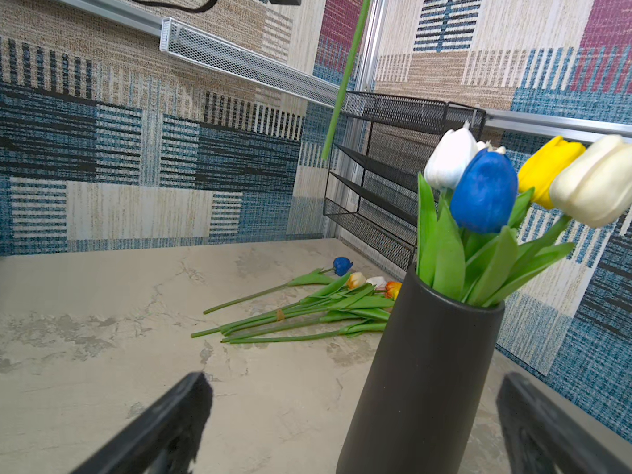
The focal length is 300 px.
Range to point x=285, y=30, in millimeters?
roughly 698 millimeters

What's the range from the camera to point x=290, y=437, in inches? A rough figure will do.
roughly 13 inches

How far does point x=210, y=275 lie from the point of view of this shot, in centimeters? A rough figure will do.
roughly 60 centimeters

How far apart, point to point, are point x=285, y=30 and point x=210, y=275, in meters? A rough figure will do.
roughly 0.54 meters

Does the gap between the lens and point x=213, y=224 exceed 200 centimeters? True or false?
false

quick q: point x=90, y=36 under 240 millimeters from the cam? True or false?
false

